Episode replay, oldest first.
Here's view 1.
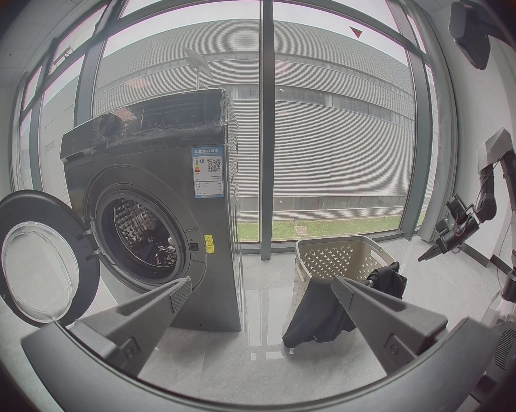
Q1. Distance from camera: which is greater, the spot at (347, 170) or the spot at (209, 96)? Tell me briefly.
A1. Farther: the spot at (347, 170)

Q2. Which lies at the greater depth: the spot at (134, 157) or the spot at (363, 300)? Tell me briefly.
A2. Looks like the spot at (134, 157).

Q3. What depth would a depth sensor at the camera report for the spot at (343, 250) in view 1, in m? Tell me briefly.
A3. 0.651 m or so.

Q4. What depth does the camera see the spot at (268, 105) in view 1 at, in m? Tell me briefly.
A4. Looks like 0.712 m.

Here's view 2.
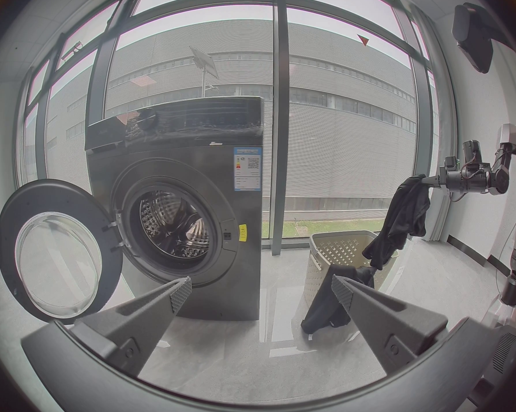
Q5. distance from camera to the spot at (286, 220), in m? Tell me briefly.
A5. Looks like 1.170 m.

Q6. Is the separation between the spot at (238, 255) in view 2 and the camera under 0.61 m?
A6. Yes

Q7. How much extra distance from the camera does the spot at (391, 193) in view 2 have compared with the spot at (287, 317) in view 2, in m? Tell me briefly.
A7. About 0.547 m further away.

